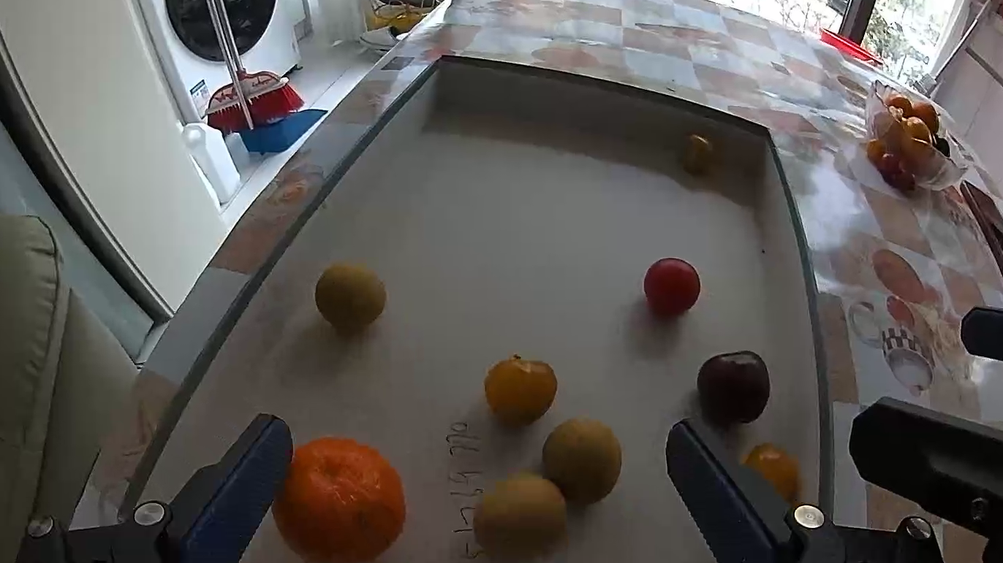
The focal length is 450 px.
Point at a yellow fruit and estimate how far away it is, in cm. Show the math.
Pixel: (518, 388)
Edge pixels: (489, 405), (553, 373)
Size in pixels = √((553 − 489)² + (405 − 373)²) = 72 px
True size ≈ 2.2 cm
Distance = focal length × true size / size in pixels = 450 × 2.2 / 72 = 13.8 cm
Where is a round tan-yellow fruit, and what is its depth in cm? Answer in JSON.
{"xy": [580, 453], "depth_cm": 11.9}
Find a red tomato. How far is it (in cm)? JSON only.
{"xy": [673, 282], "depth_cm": 15.9}
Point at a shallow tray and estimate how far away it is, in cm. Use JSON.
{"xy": [510, 203], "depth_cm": 21.3}
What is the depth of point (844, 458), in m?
0.133
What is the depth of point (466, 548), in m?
0.122
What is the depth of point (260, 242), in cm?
20.5
